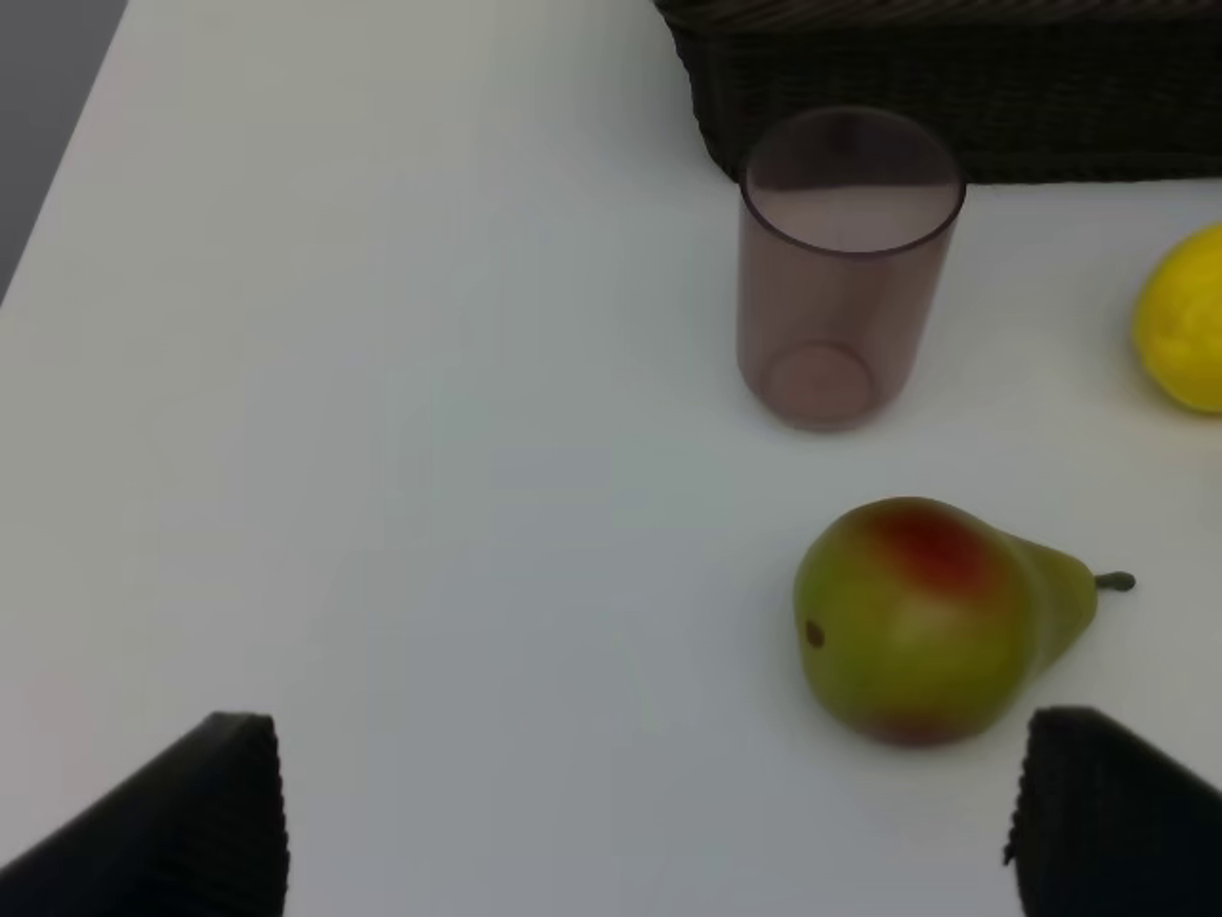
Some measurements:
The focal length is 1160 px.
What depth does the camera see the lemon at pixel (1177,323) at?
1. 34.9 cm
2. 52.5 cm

1.

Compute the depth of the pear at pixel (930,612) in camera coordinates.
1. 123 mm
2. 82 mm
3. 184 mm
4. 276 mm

4.

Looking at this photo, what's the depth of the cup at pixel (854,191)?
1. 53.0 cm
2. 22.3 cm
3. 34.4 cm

3.

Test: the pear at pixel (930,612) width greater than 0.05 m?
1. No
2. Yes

2.

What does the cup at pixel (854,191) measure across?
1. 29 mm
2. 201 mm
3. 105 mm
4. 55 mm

4.

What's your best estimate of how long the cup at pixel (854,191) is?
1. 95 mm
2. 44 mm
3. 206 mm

1.

